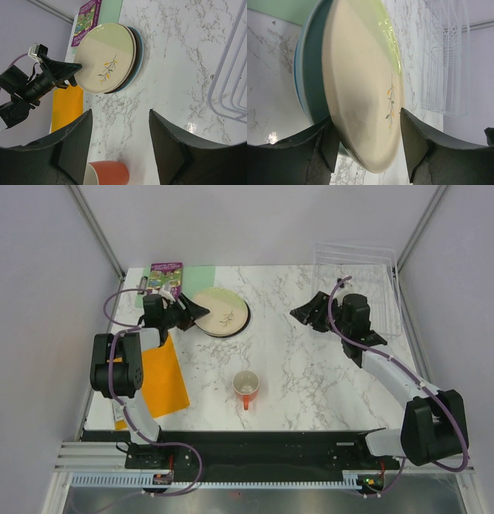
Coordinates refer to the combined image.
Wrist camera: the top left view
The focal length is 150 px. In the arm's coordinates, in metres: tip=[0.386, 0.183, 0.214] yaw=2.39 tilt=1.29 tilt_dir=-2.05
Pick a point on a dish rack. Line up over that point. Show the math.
Dish rack: pixel (231, 88)
Where the gripper would land: (193, 126)
Offset right in the image ≈ 0.073 m
Offset up in the image ≈ 0.058 m
Image right, in the arm's axes = (cos(yaw), sin(yaw)) = (cos(2.39), sin(2.39)) = (-0.731, 0.683)
Image up, in the arm's axes = (-sin(yaw), cos(yaw)) = (-0.683, -0.731)
Move = offset right × image right + offset up × image up = 0.073 × (-0.731, 0.683) + 0.058 × (-0.683, -0.731) = (-0.093, 0.007) m
Target = tip + move = (0.386, 0.183) + (-0.093, 0.007) = (0.293, 0.190) m
Length of the move = √((-0.093)² + 0.007²) = 0.093 m
Lined up before the move (within 0.02 m)? 0.093 ≥ 0.02, so no
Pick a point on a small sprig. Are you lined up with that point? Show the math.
Small sprig: pixel (109, 70)
Where the gripper would land: (193, 126)
Offset right in the image ≈ -0.188 m
Offset up in the image ≈ 0.166 m
Image right, in the arm's axes = (cos(yaw), sin(yaw)) = (cos(2.39), sin(2.39)) = (-0.731, 0.683)
Image up, in the arm's axes = (-sin(yaw), cos(yaw)) = (-0.683, -0.731)
Move = offset right × image right + offset up × image up = -0.188 × (-0.731, 0.683) + 0.166 × (-0.683, -0.731) = (0.024, -0.250) m
Target = tip + move = (0.386, 0.183) + (0.024, -0.250) = (0.410, -0.067) m
Length of the move = √(0.024² + (-0.250)²) = 0.251 m
Lined up (within 0.02 m)? 0.251 ≥ 0.02, so no
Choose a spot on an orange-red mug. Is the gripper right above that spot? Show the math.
Orange-red mug: pixel (106, 174)
Where the gripper would land: (193, 126)
Offset right in the image ≈ -0.167 m
Offset up in the image ≈ -0.093 m
Image right, in the arm's axes = (cos(yaw), sin(yaw)) = (cos(2.39), sin(2.39)) = (-0.731, 0.683)
Image up, in the arm's axes = (-sin(yaw), cos(yaw)) = (-0.683, -0.731)
Move = offset right × image right + offset up × image up = -0.167 × (-0.731, 0.683) + (-0.093) × (-0.683, -0.731) = (0.186, -0.046) m
Target = tip + move = (0.386, 0.183) + (0.186, -0.046) = (0.572, 0.137) m
Length of the move = √(0.186² + (-0.046)²) = 0.192 m
Lined up (within 0.02 m)? 0.192 ≥ 0.02, so no
